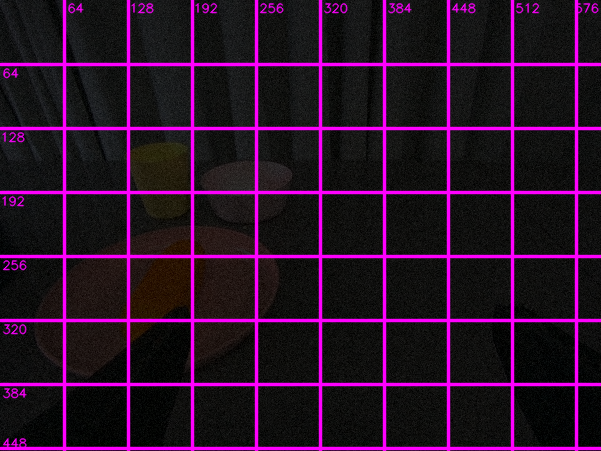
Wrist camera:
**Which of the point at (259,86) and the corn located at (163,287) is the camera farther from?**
The point at (259,86).

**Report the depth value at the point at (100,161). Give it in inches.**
27.5 in.

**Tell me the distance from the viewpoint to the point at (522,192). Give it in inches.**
22.2 in.

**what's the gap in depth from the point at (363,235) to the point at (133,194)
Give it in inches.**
4.4 in.

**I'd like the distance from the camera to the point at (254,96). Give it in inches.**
25.3 in.

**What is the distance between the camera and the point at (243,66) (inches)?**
24.1 in.

